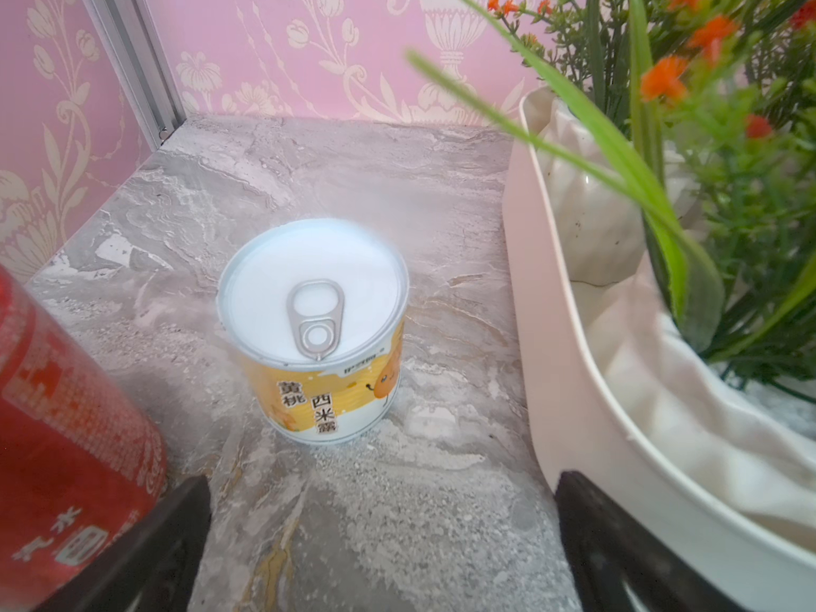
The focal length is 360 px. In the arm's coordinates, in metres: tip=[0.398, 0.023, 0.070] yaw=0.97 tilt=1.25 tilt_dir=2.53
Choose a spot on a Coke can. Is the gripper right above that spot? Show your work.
Coke can: pixel (6, 416)
Where the gripper would land: (380, 543)
Offset right in the picture: about -0.087 m
Offset up in the picture: about 0.007 m
Picture right, in the arm's axes = (cos(yaw), sin(yaw)) = (cos(0.97), sin(0.97)) = (0.565, 0.825)
Picture up, in the arm's axes = (-sin(yaw), cos(yaw)) = (-0.825, 0.565)
Move = offset right * picture right + offset up * picture up = -0.087 * (0.565, 0.825) + 0.007 * (-0.825, 0.565) = (-0.055, -0.068) m
Goal = tip + move = (0.398, 0.023) + (-0.055, -0.068) = (0.343, -0.045) m
Distance to move = sqrt((-0.055)^2 + (-0.068)^2) = 0.087 m
Lined up (within 0.02 m)? 0.087 >= 0.02, so no
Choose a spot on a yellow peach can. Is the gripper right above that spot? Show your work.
Yellow peach can: pixel (315, 328)
Where the gripper would land: (380, 543)
Offset right in the picture: about -0.026 m
Offset up in the picture: about 0.050 m
Picture right, in the arm's axes = (cos(yaw), sin(yaw)) = (cos(0.97), sin(0.97)) = (0.565, 0.825)
Picture up, in the arm's axes = (-sin(yaw), cos(yaw)) = (-0.825, 0.565)
Move = offset right * picture right + offset up * picture up = -0.026 * (0.565, 0.825) + 0.050 * (-0.825, 0.565) = (-0.056, 0.007) m
Goal = tip + move = (0.398, 0.023) + (-0.056, 0.007) = (0.342, 0.030) m
Distance to move = sqrt((-0.056)^2 + 0.007^2) = 0.056 m
Lined up (within 0.02 m)? 0.056 >= 0.02, so no
